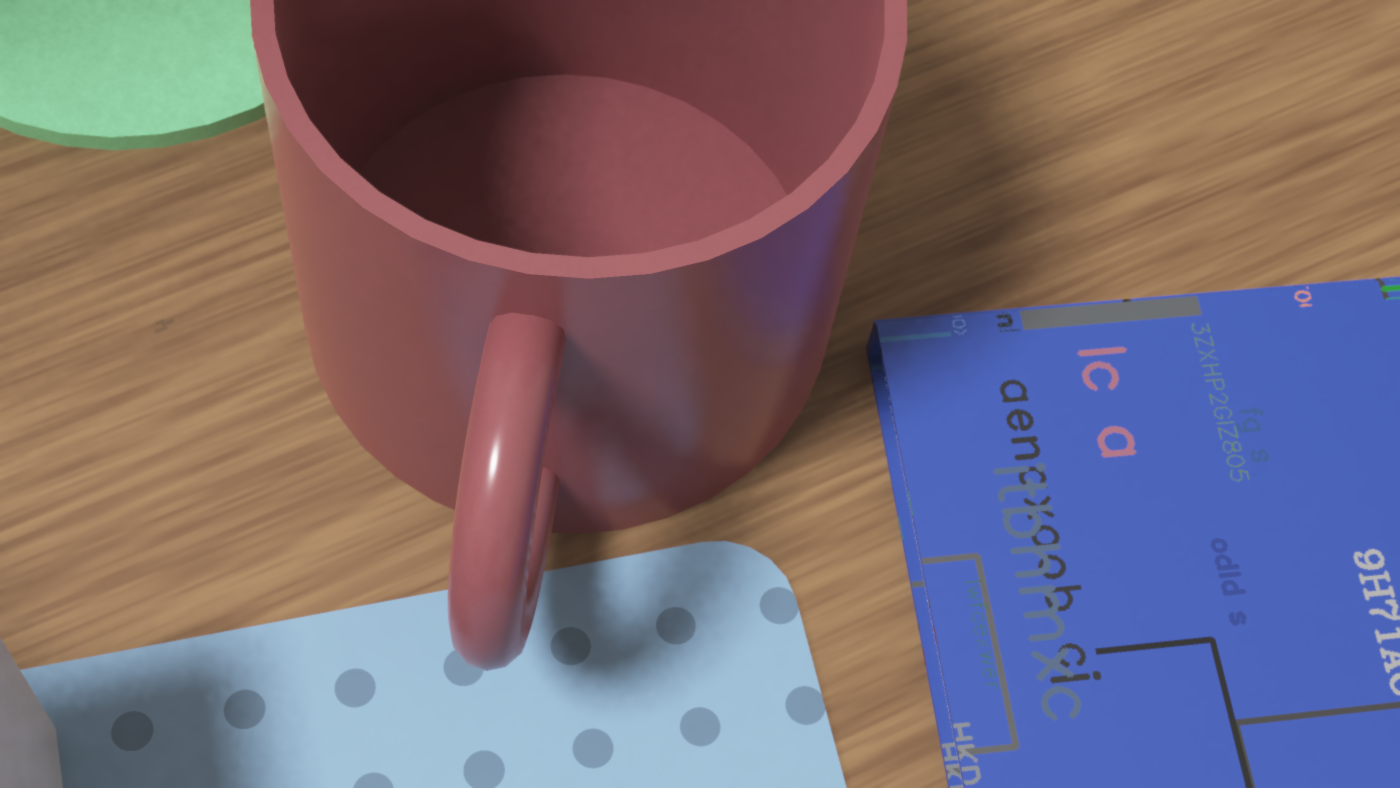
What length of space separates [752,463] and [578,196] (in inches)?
2.16

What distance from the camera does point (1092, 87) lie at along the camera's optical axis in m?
0.39

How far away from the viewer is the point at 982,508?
335 millimetres

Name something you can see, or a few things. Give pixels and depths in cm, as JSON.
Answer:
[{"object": "mug", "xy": [580, 179], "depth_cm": 36.3}]

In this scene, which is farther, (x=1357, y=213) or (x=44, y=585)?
(x=1357, y=213)

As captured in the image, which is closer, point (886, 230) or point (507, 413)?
point (507, 413)

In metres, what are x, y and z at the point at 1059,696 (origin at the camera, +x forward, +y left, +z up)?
(0.323, -0.053, -0.045)

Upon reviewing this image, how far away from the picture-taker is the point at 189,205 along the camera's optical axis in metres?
0.36

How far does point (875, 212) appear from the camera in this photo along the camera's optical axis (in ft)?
1.22

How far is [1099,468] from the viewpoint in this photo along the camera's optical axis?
340mm

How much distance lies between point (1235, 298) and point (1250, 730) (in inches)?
2.88

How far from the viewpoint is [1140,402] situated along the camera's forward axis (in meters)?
0.35

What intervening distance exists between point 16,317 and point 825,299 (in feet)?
0.43

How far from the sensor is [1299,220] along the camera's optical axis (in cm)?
37.6

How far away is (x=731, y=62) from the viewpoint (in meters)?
0.35

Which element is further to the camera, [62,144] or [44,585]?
[62,144]

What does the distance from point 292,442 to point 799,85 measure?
9.7 centimetres

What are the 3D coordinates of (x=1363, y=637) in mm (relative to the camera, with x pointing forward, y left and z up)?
(331, -100, -37)
